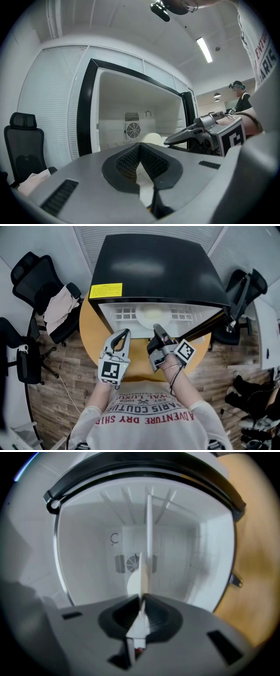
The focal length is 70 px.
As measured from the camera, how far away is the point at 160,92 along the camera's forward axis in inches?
8.61

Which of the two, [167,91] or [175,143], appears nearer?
[175,143]

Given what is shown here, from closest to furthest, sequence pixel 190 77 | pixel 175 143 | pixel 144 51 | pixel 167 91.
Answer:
pixel 175 143
pixel 167 91
pixel 144 51
pixel 190 77

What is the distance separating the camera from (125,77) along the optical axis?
0.13 m

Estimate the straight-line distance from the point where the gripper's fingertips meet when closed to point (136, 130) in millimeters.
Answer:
236

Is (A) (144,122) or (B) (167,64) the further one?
(B) (167,64)

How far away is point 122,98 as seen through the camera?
237mm

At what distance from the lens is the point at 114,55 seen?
2.956ft

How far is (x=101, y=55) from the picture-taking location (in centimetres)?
78.3

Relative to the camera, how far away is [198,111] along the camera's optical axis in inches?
109.02

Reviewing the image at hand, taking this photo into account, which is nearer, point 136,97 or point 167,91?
point 167,91

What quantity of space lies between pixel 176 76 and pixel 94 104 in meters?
2.53

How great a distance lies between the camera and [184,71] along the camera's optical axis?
7.601 ft

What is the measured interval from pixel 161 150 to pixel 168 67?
7.601ft

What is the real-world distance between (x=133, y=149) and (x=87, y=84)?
124mm

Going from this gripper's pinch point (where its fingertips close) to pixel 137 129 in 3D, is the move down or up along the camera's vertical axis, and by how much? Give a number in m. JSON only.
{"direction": "down", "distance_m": 0.047}

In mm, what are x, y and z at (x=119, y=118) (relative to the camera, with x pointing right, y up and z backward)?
(-97, -35, -309)

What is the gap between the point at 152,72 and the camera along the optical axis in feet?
4.20

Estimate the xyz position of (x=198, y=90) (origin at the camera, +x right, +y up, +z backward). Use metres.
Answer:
(2.950, 1.045, -2.605)

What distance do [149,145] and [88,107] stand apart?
4.24 inches

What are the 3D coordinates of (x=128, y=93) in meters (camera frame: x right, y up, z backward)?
(-0.037, 0.056, -0.200)

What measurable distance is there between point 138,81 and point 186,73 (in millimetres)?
3431

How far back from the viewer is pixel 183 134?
5.45 inches

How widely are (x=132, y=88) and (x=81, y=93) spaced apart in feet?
0.41

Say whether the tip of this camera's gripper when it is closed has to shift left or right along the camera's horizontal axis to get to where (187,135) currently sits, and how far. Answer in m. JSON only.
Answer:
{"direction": "right", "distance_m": 0.105}

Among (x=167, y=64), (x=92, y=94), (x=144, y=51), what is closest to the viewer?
(x=92, y=94)

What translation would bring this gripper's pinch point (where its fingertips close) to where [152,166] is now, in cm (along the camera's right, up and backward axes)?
(0.9, -2.0, 3.8)
